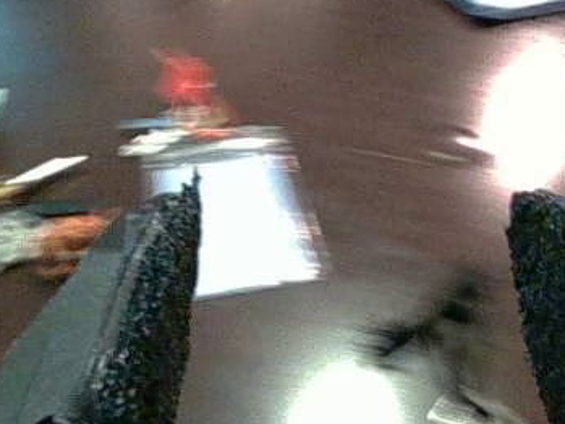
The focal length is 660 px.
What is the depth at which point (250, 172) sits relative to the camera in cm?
31.4

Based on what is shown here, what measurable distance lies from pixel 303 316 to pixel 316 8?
10.71 inches

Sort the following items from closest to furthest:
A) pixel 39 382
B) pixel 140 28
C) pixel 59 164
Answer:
pixel 39 382, pixel 59 164, pixel 140 28

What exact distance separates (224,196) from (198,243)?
18.9 centimetres

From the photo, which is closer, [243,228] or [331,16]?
[243,228]

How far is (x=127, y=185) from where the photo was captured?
12.03 inches

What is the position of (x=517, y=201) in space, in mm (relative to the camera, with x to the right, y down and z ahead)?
(40, -2, 111)

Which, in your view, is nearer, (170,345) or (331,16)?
(170,345)

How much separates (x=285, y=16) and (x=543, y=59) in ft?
0.562

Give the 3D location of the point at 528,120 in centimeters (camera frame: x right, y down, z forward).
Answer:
(13.0, -4.8, 33.7)

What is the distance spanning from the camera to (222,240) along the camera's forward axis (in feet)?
0.927

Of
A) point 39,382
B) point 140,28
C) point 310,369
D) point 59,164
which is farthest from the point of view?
point 140,28

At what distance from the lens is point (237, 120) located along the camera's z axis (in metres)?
0.345

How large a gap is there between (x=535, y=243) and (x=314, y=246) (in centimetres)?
17.6

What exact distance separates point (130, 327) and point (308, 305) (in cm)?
17.9

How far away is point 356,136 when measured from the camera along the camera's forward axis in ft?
1.085

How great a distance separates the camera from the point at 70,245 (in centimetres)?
27.2

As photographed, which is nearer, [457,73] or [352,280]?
[352,280]

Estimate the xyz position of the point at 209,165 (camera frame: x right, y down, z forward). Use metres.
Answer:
(-0.034, -0.022, 0.318)

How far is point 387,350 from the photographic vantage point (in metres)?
0.236

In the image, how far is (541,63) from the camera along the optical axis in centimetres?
38.0

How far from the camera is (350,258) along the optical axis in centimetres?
27.0
